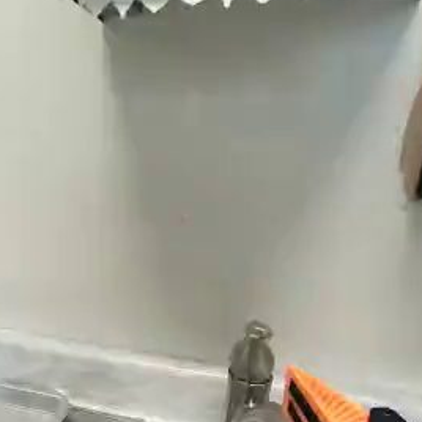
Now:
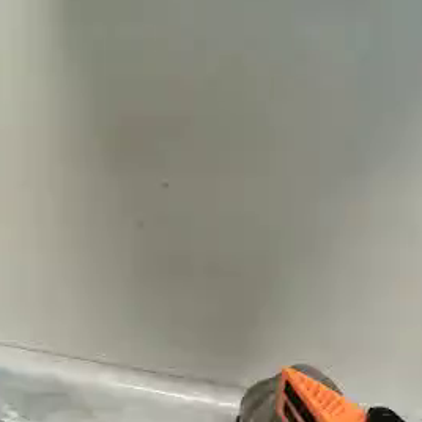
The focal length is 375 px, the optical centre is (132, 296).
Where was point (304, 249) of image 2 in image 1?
[273, 261]
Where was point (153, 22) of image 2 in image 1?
[176, 126]
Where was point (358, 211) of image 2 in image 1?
[304, 236]
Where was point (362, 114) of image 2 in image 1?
[300, 177]
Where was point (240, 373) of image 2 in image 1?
hidden
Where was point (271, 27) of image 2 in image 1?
[244, 130]
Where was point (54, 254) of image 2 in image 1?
[104, 267]
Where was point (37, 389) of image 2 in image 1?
[84, 370]
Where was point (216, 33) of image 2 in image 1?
[212, 133]
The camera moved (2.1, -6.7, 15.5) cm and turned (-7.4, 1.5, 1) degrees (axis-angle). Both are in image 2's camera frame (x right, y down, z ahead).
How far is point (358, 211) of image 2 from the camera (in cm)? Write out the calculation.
Match in image 1: (304, 236)
Lens distortion: small
Corrected for the turn = (304, 236) rotated by (7.4, -1.5, -1) degrees = (296, 183)
Parallax in x = 296 - 358 = -62 px
Pixels from centre = 296 - 132 = 164 px
Depth = (focal length * move right - pixels from centre * move ahead) / parallax = (375 * 2.1 - 164 * 15.5) / (-62) = (787.5 - 2542) / (-62) = -1754.5 / (-62) = 28.3 cm
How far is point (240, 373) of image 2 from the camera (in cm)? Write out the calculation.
Match in image 1: hidden, so can't triangulate
Depth ~ 37.8 cm
